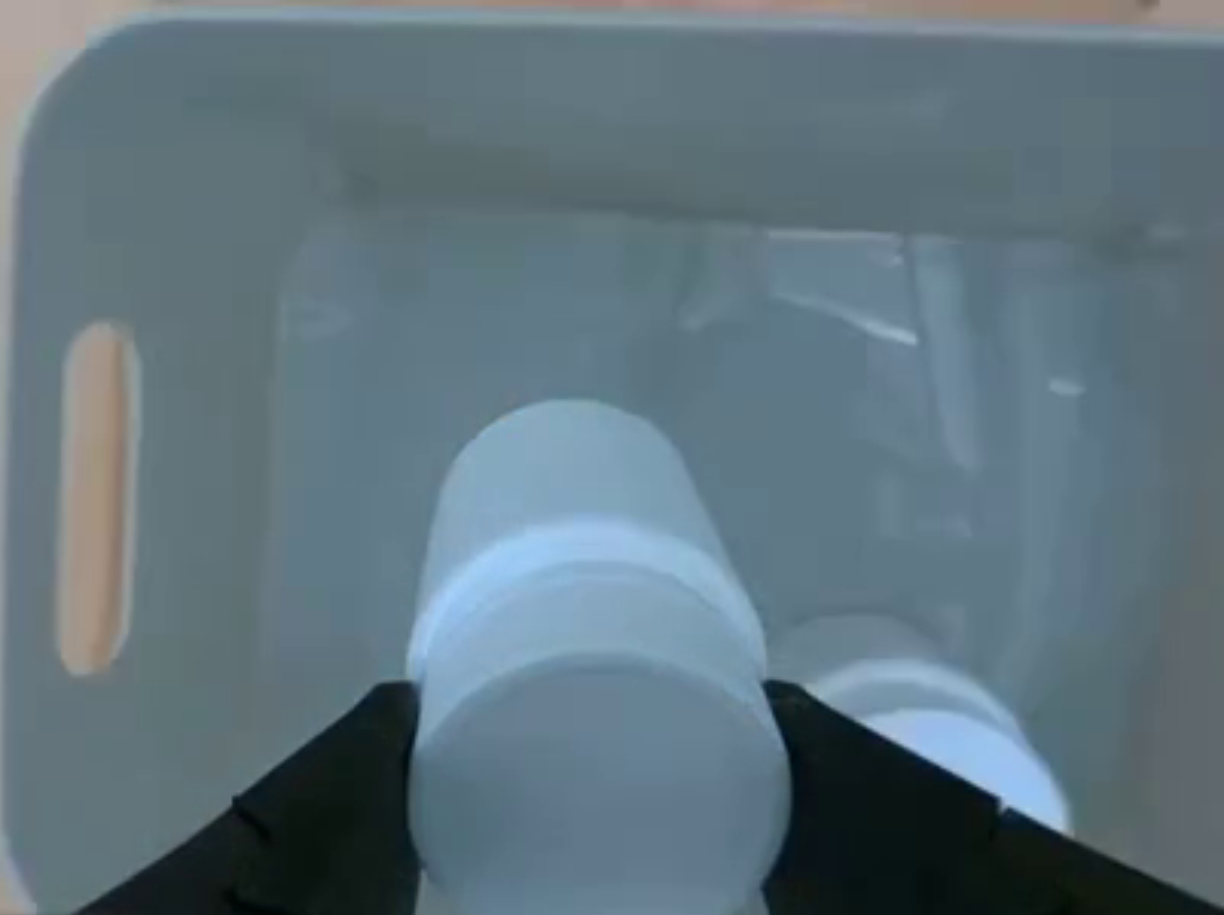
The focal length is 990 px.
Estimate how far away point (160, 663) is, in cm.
18.5
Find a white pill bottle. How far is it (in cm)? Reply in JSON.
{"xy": [584, 718], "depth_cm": 9.2}
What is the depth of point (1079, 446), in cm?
18.8
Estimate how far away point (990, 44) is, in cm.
11.0
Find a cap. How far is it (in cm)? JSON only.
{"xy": [575, 800], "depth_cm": 9.6}
